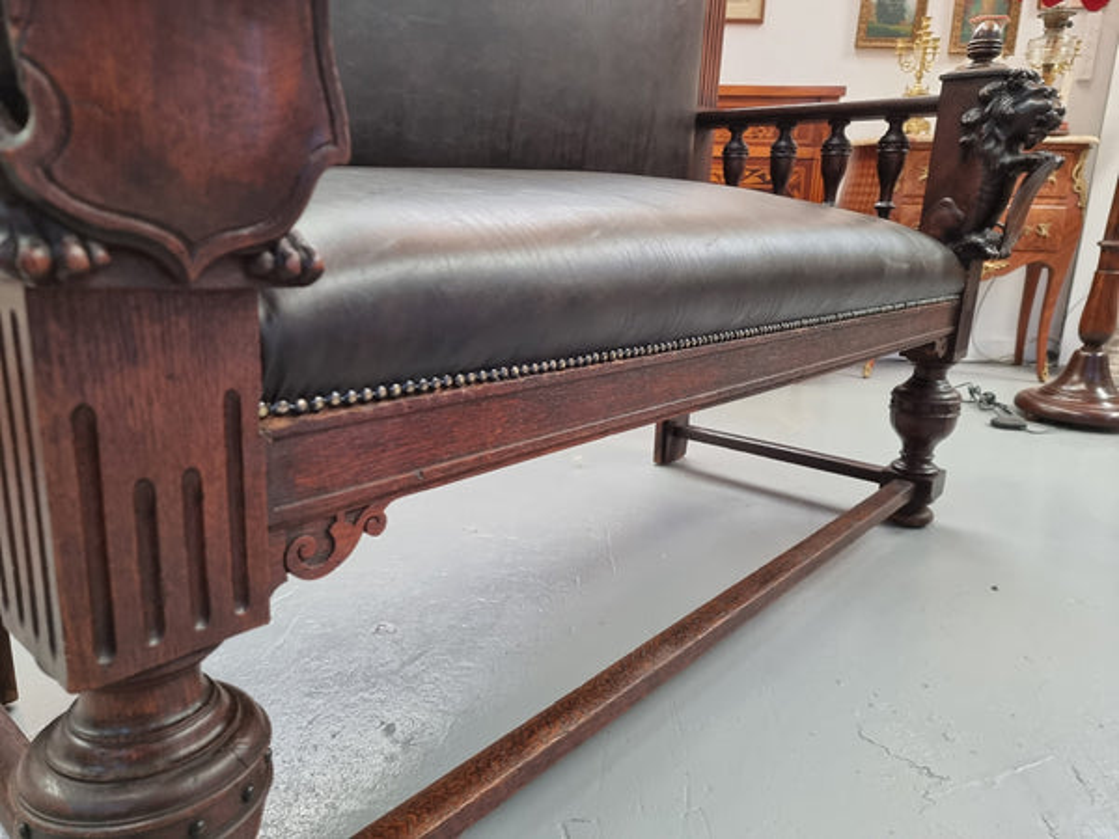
the depth at the dark leather seat cushion at (x=564, y=269), in cm?
=> 133.8 centimetres from the camera.
the depth at the spot at pixel (x=194, y=545), in cm?
=> 105.1 centimetres from the camera.
the depth at the spot at pixel (x=176, y=526), in cm?
=> 102.9 centimetres from the camera.
the depth at the spot at pixel (x=278, y=38), in cm?
=> 93.2 centimetres from the camera.
